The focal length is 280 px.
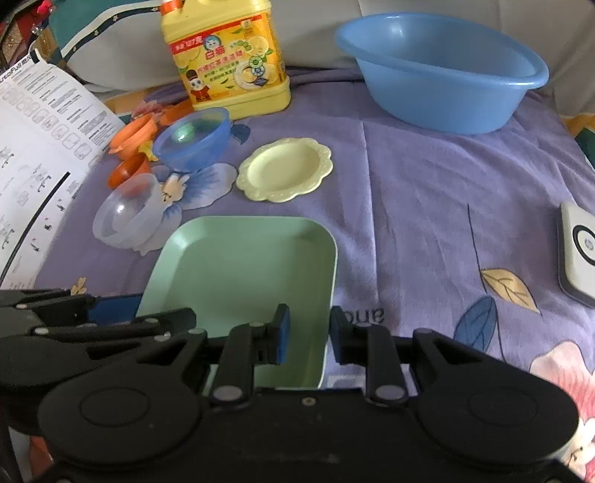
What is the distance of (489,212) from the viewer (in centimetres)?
19.9

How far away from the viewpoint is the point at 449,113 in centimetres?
23.6

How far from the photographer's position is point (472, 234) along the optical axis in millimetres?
191

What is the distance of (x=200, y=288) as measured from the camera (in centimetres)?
18.3

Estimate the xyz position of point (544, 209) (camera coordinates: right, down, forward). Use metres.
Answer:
(0.222, -0.034, 0.186)

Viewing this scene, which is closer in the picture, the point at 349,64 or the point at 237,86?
the point at 237,86

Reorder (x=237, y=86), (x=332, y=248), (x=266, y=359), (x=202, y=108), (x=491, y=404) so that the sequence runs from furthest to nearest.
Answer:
(x=202, y=108) > (x=237, y=86) > (x=332, y=248) > (x=266, y=359) > (x=491, y=404)

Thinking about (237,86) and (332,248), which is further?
(237,86)

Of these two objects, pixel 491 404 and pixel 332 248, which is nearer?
pixel 491 404

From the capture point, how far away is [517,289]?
0.156 meters

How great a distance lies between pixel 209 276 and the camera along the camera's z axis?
0.187m

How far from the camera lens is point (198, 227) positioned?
0.205 m

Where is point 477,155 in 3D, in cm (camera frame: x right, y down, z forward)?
(17.9, -9.5, 24.0)

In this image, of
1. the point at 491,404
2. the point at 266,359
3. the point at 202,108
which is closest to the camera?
the point at 491,404

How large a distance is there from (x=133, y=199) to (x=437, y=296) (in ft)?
1.040

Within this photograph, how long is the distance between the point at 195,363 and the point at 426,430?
0.208ft

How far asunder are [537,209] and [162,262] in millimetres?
324

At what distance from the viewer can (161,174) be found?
32.2cm

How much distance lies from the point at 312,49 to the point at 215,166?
26.0cm

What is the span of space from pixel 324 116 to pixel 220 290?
0.254 m

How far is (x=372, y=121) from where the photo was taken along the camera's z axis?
0.984 feet

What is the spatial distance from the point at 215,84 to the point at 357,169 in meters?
0.236

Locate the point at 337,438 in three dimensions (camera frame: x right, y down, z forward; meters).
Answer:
(0.006, 0.037, 0.043)
